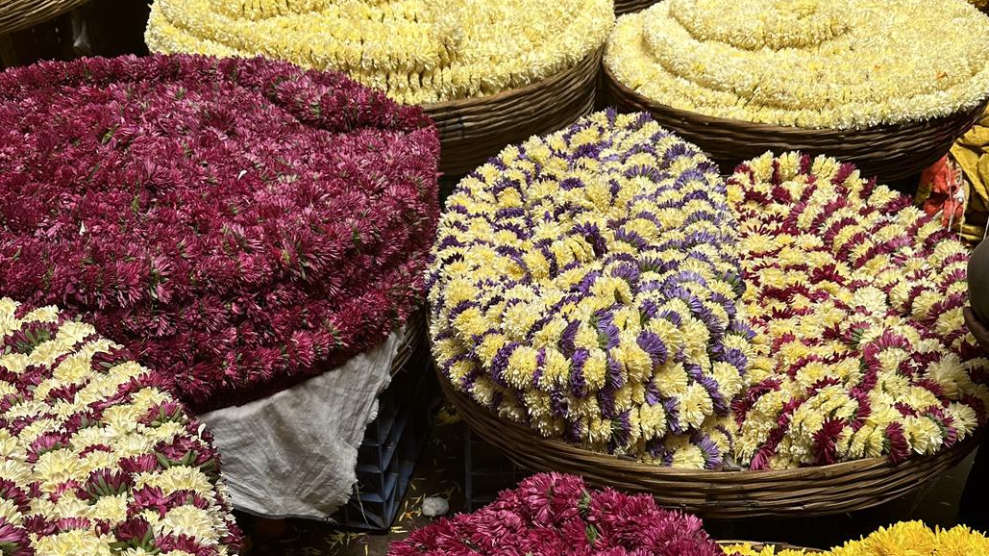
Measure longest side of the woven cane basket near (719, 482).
2.4 ft
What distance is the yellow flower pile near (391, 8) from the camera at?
8.3 ft
